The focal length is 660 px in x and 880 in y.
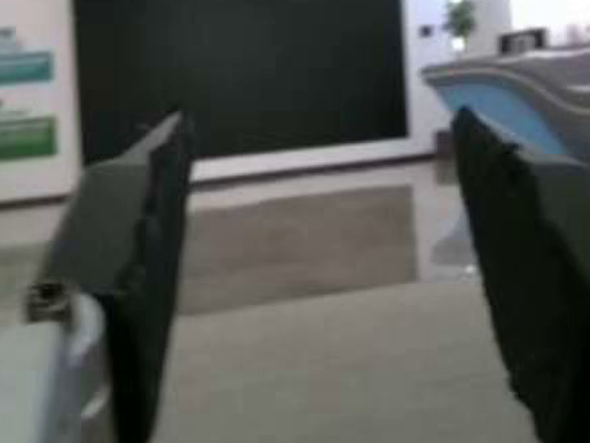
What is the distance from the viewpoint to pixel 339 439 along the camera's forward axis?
5.229 feet

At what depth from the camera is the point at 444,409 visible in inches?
66.31

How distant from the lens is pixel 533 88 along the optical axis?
6.68 m

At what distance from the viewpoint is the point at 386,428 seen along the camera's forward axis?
1.62 m
